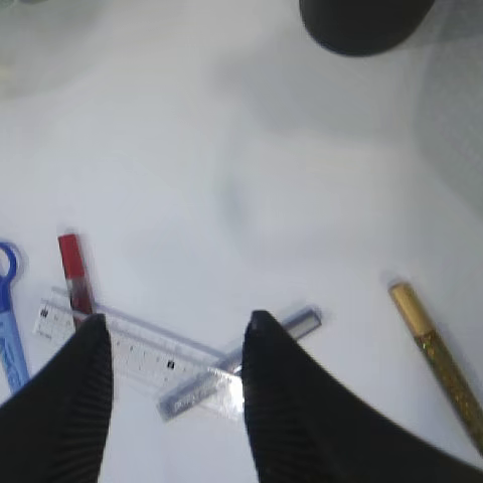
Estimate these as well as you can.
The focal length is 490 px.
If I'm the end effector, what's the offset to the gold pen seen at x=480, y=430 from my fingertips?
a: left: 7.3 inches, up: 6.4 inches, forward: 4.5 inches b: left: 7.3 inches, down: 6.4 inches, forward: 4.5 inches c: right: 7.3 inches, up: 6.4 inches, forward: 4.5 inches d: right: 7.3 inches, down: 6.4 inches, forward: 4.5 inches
d
